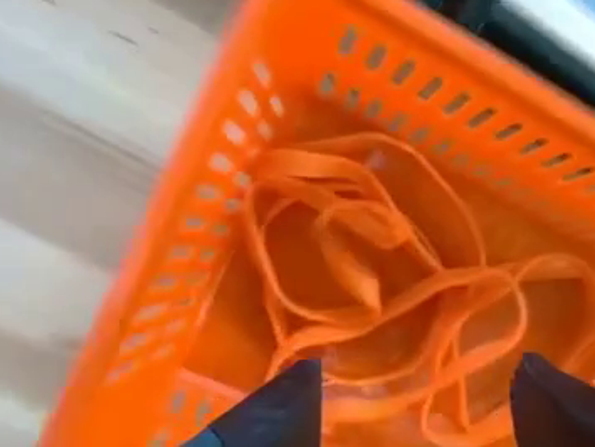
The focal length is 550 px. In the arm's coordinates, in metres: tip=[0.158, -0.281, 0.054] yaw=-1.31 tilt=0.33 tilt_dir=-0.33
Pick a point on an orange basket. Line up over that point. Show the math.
Orange basket: pixel (345, 61)
Where the gripper would land: (374, 333)
Offset right in the image ≈ -0.013 m
Offset up in the image ≈ 0.069 m
Image right, in the arm's axes = (cos(yaw), sin(yaw)) = (cos(-1.31), sin(-1.31)) = (0.258, -0.966)
Image up, in the arm's axes = (-sin(yaw), cos(yaw)) = (0.966, 0.258)
Move = offset right × image right + offset up × image up = -0.013 × (0.258, -0.966) + 0.069 × (0.966, 0.258) = (0.063, 0.030) m
New position = tip + move = (0.158, -0.281) + (0.063, 0.030) = (0.221, -0.251) m
Distance to move = √(0.063² + 0.030²) = 0.070 m
Already lined up (within 0.02 m)? 0.070 ≥ 0.02, so no
